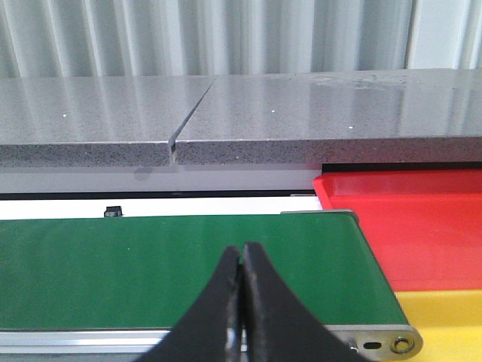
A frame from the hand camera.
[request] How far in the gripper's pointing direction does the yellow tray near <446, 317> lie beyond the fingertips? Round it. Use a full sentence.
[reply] Counting only the direction the gripper points, the yellow tray near <446, 317> is ahead of the jaw tips by 15 cm.
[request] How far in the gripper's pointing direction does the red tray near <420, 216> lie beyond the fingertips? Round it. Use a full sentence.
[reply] Counting only the direction the gripper points, the red tray near <420, 216> is ahead of the jaw tips by 33 cm.
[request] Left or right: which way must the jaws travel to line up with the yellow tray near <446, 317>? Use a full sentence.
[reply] The yellow tray near <446, 317> is positioned to the gripper's right.
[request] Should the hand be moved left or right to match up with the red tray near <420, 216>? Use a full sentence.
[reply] The side of the gripper that the red tray near <420, 216> is on is the right.
